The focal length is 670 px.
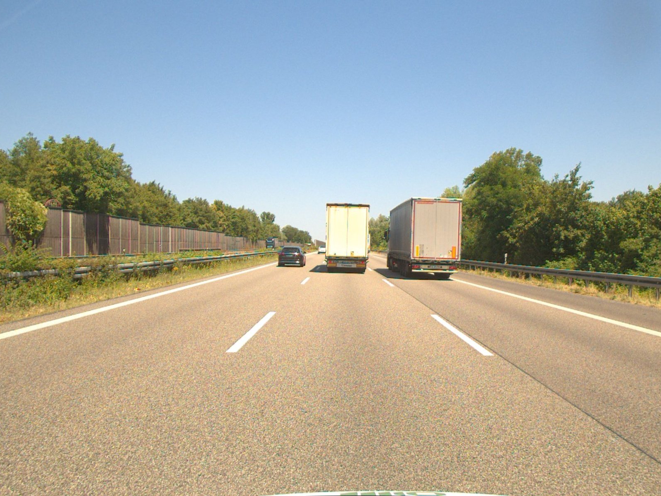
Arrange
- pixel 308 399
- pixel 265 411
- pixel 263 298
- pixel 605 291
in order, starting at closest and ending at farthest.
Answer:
pixel 265 411 → pixel 308 399 → pixel 263 298 → pixel 605 291

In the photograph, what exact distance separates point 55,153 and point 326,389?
74821 millimetres

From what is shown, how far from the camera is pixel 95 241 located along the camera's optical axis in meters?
78.7

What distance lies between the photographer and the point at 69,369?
827 centimetres

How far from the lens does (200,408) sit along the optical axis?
6.36 m

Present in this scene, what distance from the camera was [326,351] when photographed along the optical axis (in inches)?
382

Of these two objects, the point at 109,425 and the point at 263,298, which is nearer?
the point at 109,425

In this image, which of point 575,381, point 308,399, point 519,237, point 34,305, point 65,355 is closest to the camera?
point 308,399

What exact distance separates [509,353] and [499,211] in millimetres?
42365

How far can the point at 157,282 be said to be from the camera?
82.8 feet

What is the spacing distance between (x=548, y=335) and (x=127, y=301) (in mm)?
11205

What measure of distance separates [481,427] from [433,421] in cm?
43

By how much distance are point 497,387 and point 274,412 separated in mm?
2614

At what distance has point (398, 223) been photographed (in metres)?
41.6

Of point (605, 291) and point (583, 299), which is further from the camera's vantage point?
point (605, 291)

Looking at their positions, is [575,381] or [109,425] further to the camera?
[575,381]

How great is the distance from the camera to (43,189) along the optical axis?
70718mm

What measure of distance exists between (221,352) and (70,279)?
9.65 metres

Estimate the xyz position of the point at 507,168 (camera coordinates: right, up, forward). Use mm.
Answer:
(14078, 6093, 52663)

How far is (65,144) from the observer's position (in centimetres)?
7424

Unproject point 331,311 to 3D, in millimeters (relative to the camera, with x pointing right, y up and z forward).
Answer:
(20, -1447, 16099)

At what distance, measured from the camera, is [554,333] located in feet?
39.9

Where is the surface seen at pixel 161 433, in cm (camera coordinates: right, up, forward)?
(-139, -146, 558)
